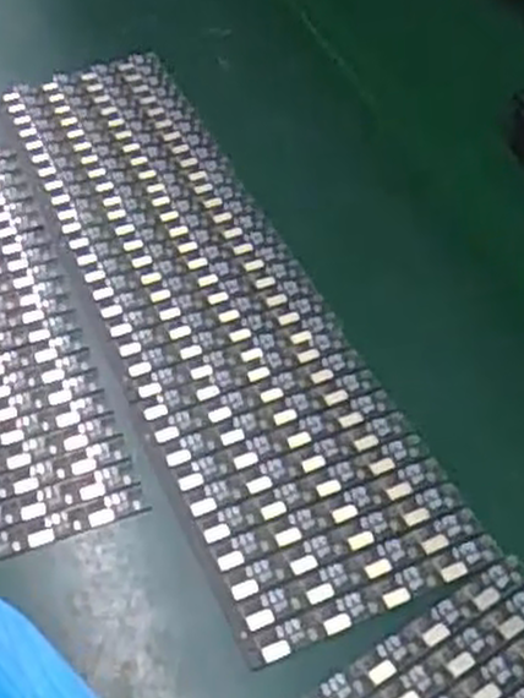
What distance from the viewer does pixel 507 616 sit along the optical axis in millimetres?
299

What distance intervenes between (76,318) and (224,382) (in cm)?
6.3

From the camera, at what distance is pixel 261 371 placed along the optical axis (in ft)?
1.146

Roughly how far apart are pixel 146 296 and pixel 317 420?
8.2 cm

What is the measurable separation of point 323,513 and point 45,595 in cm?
8.9

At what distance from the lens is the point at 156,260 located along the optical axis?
38.2 centimetres

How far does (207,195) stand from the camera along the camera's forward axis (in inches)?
16.03

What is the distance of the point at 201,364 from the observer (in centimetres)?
35.1

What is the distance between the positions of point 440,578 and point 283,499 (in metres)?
0.052

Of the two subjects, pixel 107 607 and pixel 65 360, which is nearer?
pixel 107 607

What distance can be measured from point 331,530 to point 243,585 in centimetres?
3.3

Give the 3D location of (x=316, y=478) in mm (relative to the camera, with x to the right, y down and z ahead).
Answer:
(17, 41, 324)

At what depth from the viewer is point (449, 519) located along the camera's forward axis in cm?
31.7

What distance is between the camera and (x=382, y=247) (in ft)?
1.325

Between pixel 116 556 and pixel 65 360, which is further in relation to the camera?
pixel 65 360

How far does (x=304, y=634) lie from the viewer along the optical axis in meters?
0.293

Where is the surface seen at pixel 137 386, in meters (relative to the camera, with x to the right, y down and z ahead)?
(-0.044, 0.013, 0.344)

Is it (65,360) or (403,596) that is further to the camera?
(65,360)

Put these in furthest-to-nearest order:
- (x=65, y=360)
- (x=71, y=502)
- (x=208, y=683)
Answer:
1. (x=65, y=360)
2. (x=71, y=502)
3. (x=208, y=683)

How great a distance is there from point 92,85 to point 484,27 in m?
0.671

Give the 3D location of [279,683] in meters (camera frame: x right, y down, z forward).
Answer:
(0.004, 0.093, 0.285)

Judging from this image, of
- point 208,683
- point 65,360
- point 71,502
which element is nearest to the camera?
point 208,683

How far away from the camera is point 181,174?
0.414 m
